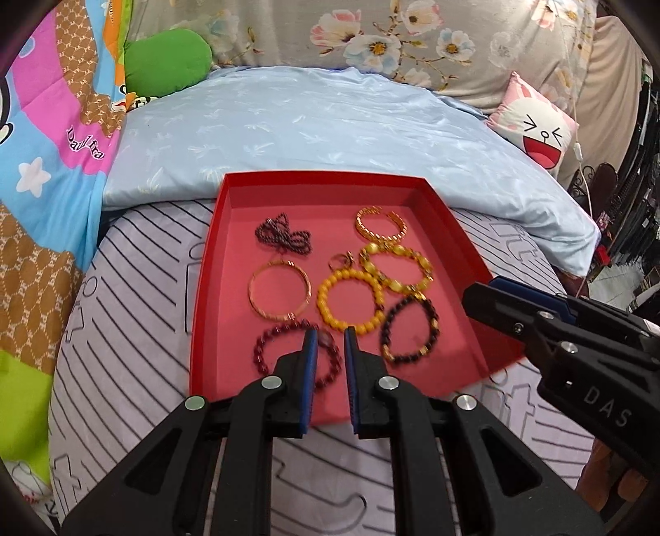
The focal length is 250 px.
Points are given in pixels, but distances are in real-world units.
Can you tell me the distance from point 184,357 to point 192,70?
2.877 ft

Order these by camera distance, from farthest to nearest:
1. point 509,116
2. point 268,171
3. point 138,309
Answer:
point 509,116, point 268,171, point 138,309

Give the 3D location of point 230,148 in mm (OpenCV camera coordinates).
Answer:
(-136, -164, 301)

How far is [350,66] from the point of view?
0.76 meters

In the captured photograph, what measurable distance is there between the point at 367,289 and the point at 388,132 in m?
0.34

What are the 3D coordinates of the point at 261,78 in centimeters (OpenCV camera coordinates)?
(-22.2, -61.2, 62.9)

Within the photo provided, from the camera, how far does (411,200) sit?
1.031 feet

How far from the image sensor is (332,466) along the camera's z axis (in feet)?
0.44

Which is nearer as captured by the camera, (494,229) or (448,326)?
(448,326)

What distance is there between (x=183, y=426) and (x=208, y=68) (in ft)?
3.33

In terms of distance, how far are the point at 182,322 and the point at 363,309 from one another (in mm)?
158

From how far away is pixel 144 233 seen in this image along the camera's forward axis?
239 mm

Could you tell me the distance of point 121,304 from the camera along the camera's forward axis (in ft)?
0.59

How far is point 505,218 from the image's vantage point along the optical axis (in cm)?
36.2

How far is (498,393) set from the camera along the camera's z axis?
0.17m

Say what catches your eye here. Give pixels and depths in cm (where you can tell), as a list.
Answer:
- dark chain (282, 237)
- yellow stone bracelet (396, 266)
- cartoon quilt (49, 165)
- light blue pillow (309, 123): 38.9 cm
- black bead bracelet (408, 330)
- green cushion (165, 62)

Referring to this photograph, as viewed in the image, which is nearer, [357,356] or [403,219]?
[357,356]

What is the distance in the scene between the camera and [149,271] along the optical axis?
0.21 metres
